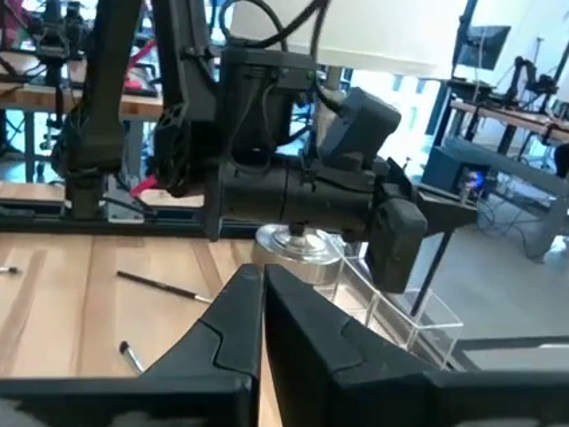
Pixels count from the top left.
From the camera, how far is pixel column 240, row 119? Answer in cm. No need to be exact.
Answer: 31 centimeters
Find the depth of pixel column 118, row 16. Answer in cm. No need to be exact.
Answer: 45 centimeters
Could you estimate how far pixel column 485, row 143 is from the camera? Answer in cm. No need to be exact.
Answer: 404 centimeters
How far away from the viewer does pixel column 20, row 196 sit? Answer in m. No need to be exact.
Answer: 0.63 meters
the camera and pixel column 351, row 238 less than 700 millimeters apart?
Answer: yes
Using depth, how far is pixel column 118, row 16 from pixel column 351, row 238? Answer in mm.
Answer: 338 millimeters
